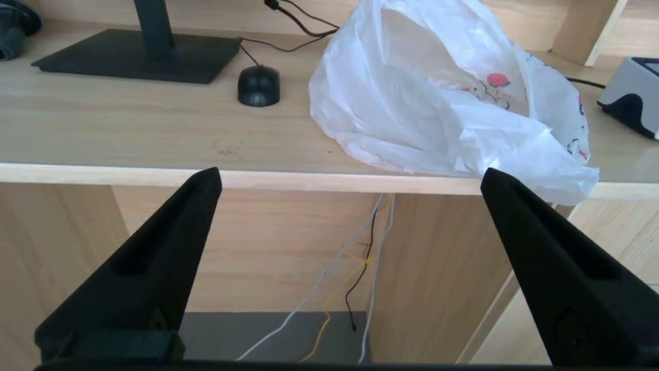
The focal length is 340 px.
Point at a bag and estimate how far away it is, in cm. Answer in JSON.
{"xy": [438, 102], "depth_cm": 23.9}
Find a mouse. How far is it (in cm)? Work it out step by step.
Pixel: (259, 94)
Opposite edges: (238, 86), (279, 86)
Apparent size = 279 − 238 = 41 px
Physical size ≈ 5.0 cm
Depth = focal length × physical size / apparent size = 340 × 5.0 / 41 = 41.5 cm
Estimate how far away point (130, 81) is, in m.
0.44
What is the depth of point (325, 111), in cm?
36.7
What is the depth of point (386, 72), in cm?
29.6
